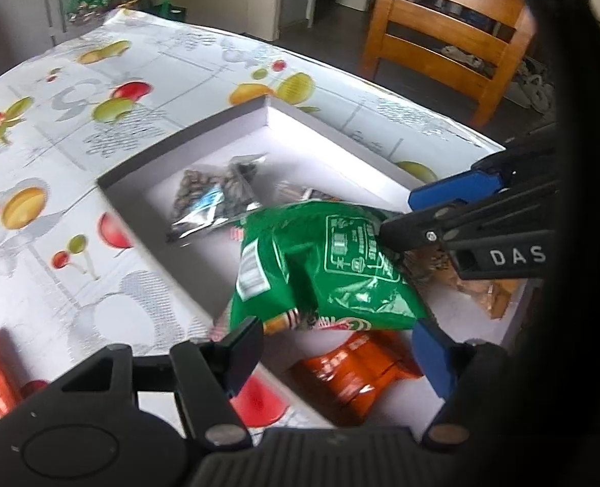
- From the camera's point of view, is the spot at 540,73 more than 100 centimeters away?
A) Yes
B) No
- A
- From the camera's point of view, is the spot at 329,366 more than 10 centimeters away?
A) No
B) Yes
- B
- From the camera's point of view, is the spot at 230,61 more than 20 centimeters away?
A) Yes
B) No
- A
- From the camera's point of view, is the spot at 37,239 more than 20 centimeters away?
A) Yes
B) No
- A
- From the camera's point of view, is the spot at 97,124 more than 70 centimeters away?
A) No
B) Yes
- A
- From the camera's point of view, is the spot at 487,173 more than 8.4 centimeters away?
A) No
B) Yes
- B
